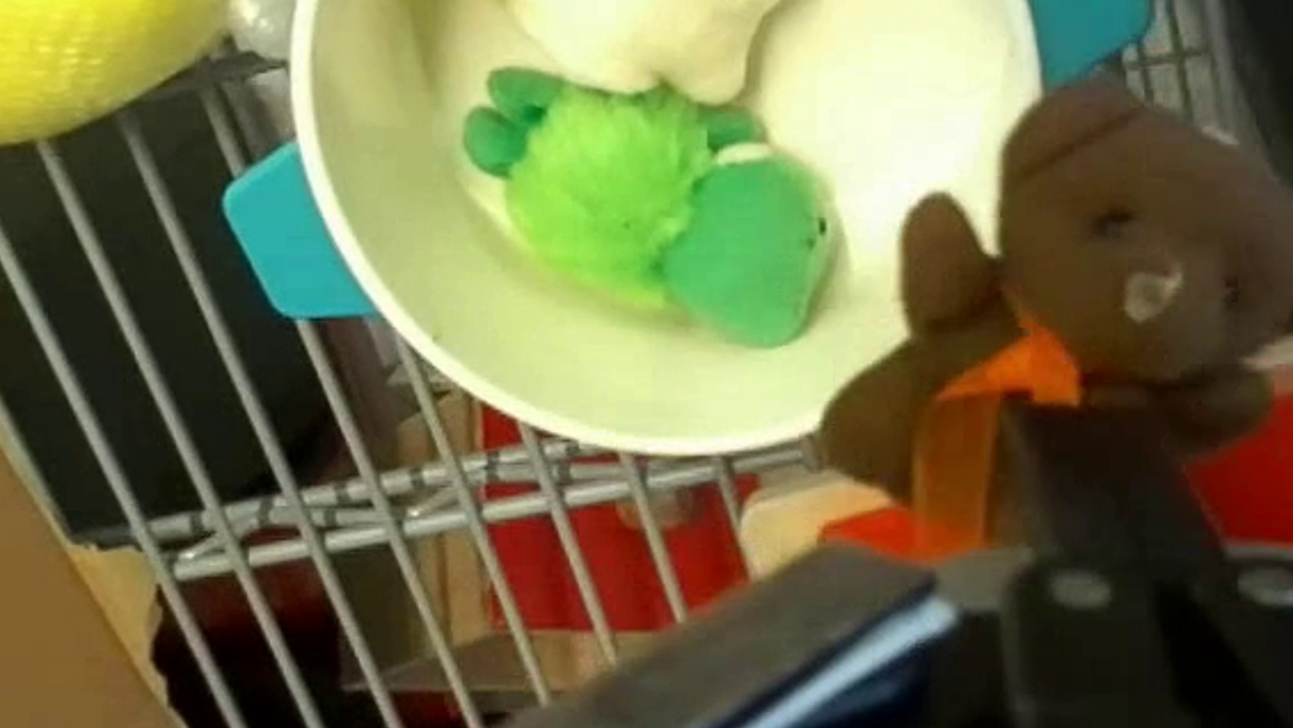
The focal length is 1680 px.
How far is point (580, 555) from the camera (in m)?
0.39
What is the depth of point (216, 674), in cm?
41.5
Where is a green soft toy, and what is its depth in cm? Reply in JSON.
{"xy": [662, 204], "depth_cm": 30.8}
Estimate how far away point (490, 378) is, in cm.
30.2
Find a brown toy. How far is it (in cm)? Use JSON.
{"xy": [1170, 262], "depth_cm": 17.1}
